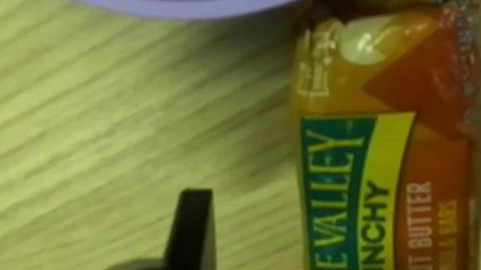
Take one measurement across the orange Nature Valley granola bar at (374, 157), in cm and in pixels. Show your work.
Actual size ≈ 3.9 cm
Edges: (298, 155), (477, 161)
Size in the image = √((477 - 298)² + (161 - 155)²) = 179 px
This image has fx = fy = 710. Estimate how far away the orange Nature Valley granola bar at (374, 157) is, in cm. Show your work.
Distance = focal length × actual size / size in the image = 710 × 3.9 / 179 = 15.5 cm
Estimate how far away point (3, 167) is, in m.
0.19
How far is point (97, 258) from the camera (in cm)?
19.8
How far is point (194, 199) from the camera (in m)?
0.15
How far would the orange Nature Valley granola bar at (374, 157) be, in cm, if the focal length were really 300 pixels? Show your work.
Distance = focal length × actual size / size in the image = 300 × 3.9 / 179 = 6.5 cm
